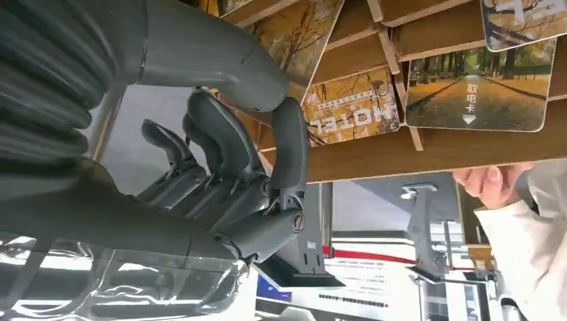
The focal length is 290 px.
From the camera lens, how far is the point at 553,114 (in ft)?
0.469

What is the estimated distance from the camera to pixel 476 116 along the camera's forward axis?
132mm

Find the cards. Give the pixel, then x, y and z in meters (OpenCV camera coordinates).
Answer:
(348,108), at (0.037, -0.031, 0.165)

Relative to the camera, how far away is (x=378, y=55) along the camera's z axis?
145mm

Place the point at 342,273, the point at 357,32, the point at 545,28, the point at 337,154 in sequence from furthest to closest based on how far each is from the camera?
1. the point at 342,273
2. the point at 337,154
3. the point at 357,32
4. the point at 545,28

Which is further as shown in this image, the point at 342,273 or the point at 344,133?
the point at 342,273

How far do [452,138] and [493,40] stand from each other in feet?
0.248

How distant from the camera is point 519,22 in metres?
0.096

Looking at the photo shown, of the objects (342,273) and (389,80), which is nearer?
(389,80)

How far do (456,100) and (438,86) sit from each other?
0.034ft

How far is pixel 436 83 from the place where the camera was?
13.6 cm

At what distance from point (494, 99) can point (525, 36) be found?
0.040 meters

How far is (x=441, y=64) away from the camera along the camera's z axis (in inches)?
5.28

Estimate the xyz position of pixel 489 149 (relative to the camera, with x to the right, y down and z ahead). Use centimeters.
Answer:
(11.0, -0.7, 15.3)

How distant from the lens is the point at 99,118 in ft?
3.443

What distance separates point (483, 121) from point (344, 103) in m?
0.068

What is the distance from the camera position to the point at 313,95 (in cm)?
17.4

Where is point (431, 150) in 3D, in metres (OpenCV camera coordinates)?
(0.086, -0.007, 0.169)
